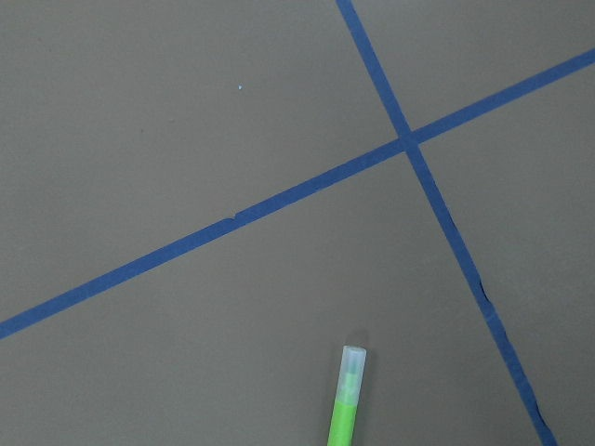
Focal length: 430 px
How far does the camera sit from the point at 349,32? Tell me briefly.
The estimated depth of the point at 349,32 from the camera is 12 in.
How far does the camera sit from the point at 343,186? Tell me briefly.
The estimated depth of the point at 343,186 from the camera is 12 in.
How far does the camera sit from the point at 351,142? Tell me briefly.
The estimated depth of the point at 351,142 from the camera is 12 in.
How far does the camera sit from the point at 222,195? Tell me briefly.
The estimated depth of the point at 222,195 from the camera is 12 in.
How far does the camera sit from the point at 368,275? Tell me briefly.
The estimated depth of the point at 368,275 from the camera is 12 in.
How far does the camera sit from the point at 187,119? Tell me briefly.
The estimated depth of the point at 187,119 from the camera is 12 in.
